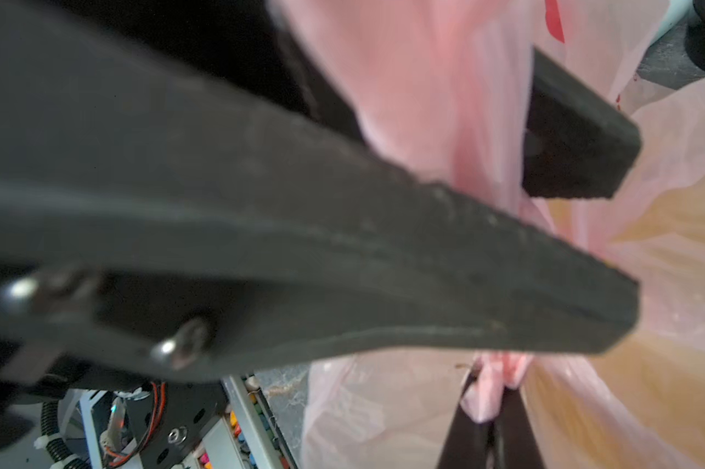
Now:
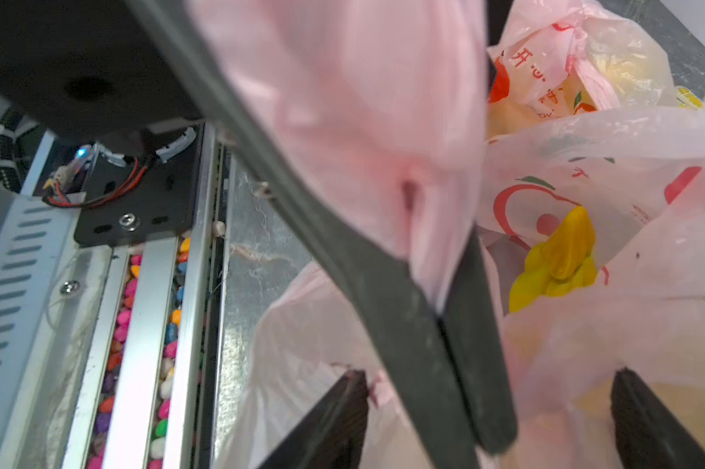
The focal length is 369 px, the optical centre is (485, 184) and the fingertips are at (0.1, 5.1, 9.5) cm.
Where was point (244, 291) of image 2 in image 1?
[295, 420]
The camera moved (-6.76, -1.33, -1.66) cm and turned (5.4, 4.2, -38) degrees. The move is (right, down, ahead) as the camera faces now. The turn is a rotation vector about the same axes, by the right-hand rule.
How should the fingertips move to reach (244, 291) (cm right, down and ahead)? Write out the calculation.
Match in image 1: (295, 420)
Lens distortion: small, but non-square pixels can throw off triangulation
Depth ~ 28.2 cm
Right of the camera ~ -18.5 cm
Down from the camera ~ 7.6 cm
From the fingertips = (right, down, depth) - fingertips = (-18.5, 7.6, 28.2) - (0.1, 5.1, 9.5) = (-18.6, 2.5, 18.7) cm
Would the fingertips close on that exact spot? no
